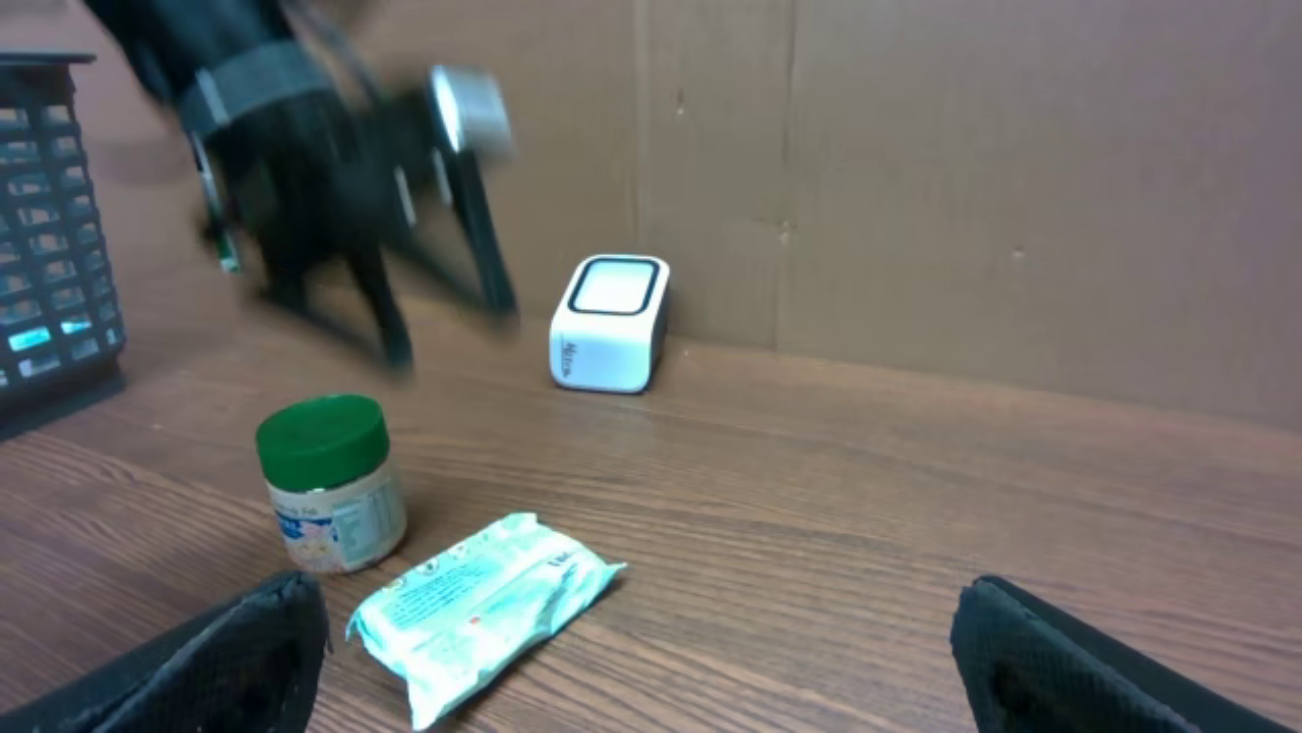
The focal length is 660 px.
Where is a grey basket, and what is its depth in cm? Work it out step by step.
Location: (62, 318)
Opposite edges: (62, 53), (62, 381)
Size in the image = 381 − 53 = 328 px
True size ≈ 26.0 cm
Depth = focal length × true size / size in the image = 660 × 26.0 / 328 = 52.3 cm
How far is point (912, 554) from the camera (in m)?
0.38
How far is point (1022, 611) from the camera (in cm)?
7.9
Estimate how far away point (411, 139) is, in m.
0.25
